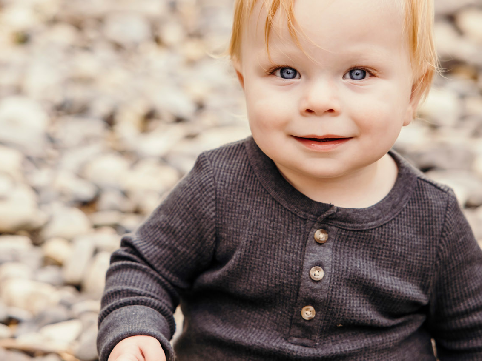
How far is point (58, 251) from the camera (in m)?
2.477
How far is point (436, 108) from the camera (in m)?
3.436
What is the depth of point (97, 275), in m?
2.297
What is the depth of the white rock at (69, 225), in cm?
260.2
